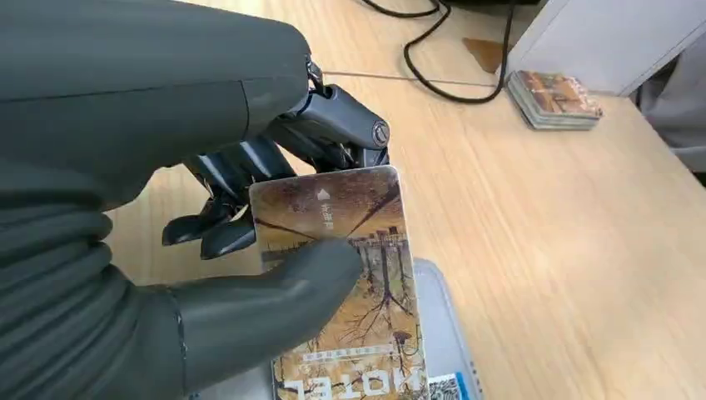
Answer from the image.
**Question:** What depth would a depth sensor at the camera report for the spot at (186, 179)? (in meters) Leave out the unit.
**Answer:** 0.212

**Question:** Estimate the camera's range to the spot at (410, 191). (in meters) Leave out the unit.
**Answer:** 0.256

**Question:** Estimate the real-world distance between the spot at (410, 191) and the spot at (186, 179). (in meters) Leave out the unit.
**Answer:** 0.146

